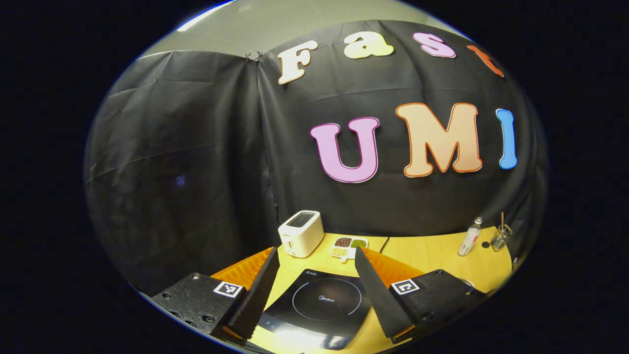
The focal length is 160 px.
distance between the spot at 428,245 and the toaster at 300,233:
54.6 cm.
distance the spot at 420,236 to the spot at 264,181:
86.1 cm.
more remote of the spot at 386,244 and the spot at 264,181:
The spot at 264,181.
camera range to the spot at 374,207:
62.0 cm.
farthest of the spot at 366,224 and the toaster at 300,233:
The spot at 366,224.
